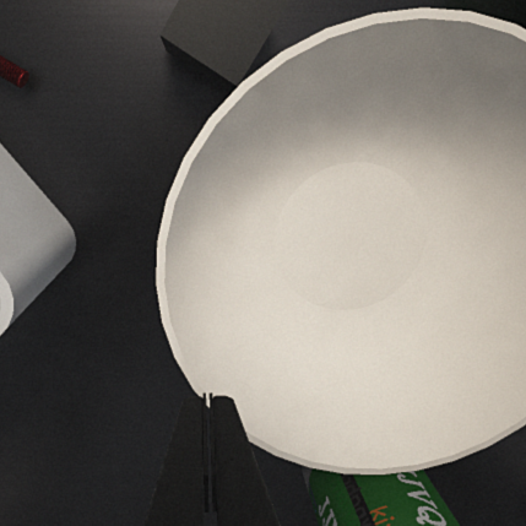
Am I supposed to move up or down in my camera frame to point at the block at (221,21)?

Go up.

Which vertical adjustment, up or down in the camera picture, aims the jaws straight at the spot at (339,59)?

Up, as the camera sees it.

Looking at the image, is the bowl at (390,242) situated on the gripper's left or right?

Right, no doubt.

How far sideways must you move the gripper to be aligned with the block at (221,21)?

Roughly 0.6 centimeters right.

Which way should I jog the tool to line it up with the spot at (339,59), left or right?

For the spot at (339,59), it's right.

